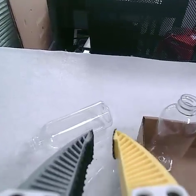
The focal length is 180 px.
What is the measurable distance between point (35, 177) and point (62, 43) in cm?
151.7

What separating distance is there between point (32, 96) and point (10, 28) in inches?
26.17

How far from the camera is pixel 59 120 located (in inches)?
11.44

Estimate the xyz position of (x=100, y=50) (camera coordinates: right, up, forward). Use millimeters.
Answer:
(7, 155, 599)

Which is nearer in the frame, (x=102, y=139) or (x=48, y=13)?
(x=102, y=139)

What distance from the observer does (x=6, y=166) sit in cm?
23.4

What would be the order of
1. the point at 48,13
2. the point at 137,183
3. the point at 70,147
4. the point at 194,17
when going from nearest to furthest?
the point at 137,183, the point at 70,147, the point at 194,17, the point at 48,13

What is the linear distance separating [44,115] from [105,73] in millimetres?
158

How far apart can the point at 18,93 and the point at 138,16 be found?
1.191 feet

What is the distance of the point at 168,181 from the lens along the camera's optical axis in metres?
0.085

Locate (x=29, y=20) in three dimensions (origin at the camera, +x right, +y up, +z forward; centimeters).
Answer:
(-35.0, 39.9, 96.6)

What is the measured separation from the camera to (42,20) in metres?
1.117

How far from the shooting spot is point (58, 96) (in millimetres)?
331

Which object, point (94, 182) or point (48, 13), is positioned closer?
point (94, 182)

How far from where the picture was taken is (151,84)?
36.9 cm

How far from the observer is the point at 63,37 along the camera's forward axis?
4.924ft

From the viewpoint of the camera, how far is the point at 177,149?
0.675 feet
